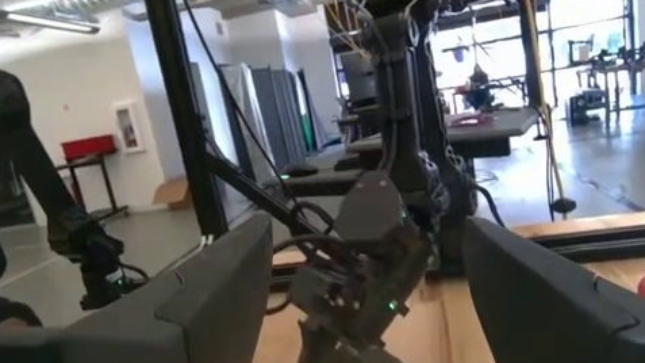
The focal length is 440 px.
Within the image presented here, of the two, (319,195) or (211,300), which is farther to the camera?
(319,195)

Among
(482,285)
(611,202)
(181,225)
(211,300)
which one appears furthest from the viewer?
(181,225)

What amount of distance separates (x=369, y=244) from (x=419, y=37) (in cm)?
24.5

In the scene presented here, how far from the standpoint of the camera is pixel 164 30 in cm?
63.0

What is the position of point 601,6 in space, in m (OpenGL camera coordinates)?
(3.004, 1.887, -4.628)

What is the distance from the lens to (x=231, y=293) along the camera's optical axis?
0.076 metres

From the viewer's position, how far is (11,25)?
5.206m

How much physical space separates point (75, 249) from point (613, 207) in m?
3.320

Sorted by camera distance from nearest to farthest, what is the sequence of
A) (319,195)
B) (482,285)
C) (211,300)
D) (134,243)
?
(211,300)
(482,285)
(319,195)
(134,243)

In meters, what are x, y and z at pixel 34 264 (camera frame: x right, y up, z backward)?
(-2.664, -0.771, -4.093)

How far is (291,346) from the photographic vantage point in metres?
0.536

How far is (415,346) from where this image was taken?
0.483m

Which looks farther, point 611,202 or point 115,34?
point 115,34

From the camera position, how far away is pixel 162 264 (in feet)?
11.533

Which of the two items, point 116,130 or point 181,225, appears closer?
point 181,225

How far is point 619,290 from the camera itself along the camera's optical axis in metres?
0.069

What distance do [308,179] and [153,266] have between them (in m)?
2.674

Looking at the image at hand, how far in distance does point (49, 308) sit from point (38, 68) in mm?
3561

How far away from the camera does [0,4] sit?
15.127ft

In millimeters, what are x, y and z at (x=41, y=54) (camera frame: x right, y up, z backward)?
(-3339, 1502, -5289)

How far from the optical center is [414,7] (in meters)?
0.471

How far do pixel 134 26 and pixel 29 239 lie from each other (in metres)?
2.751

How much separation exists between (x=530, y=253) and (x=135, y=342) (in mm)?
69
